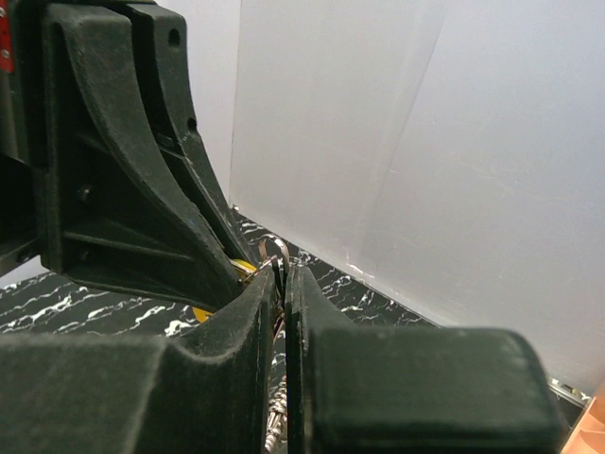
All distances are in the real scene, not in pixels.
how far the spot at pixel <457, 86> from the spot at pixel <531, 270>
328 mm
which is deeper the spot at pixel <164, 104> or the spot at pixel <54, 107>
the spot at pixel <164, 104>
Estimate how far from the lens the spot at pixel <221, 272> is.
147 mm
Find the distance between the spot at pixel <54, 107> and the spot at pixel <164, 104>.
35 mm
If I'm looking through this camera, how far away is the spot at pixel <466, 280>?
681 mm
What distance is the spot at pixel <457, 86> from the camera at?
603 mm
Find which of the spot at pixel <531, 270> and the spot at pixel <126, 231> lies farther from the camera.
the spot at pixel <531, 270>
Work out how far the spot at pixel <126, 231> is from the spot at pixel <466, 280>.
657 mm
